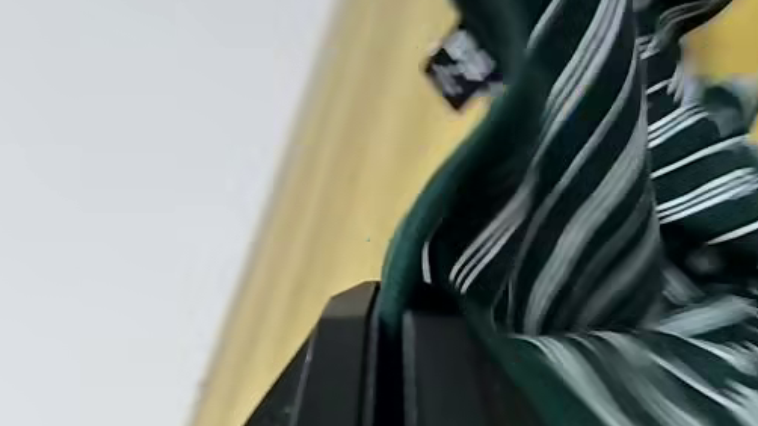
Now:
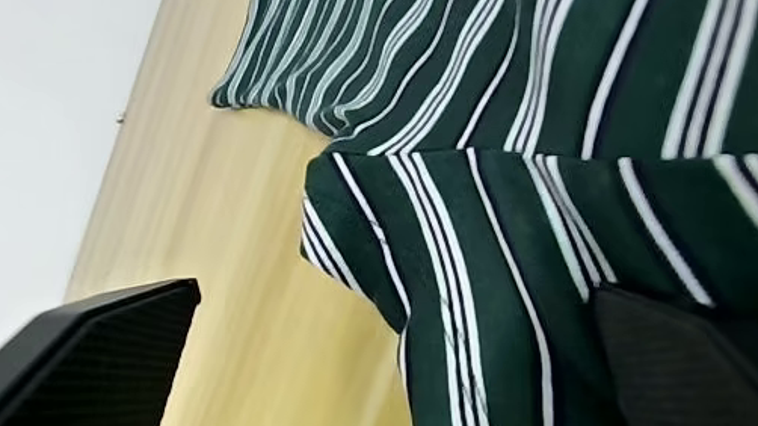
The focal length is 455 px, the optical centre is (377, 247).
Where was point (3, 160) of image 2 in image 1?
out of view
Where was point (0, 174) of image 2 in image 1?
out of view
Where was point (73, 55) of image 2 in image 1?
[188, 363]
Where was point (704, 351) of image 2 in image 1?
on the gripper
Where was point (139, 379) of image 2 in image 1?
on the gripper
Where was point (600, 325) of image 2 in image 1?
on the gripper
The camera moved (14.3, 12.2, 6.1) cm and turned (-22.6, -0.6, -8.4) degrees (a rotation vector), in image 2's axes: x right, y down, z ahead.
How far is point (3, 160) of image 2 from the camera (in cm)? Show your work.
Same point in image 1: out of view, so can't triangulate
Depth by eye ≈ 62.2 cm
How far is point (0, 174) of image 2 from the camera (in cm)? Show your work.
Same point in image 1: out of view, so can't triangulate
Depth by eye ≈ 62.5 cm
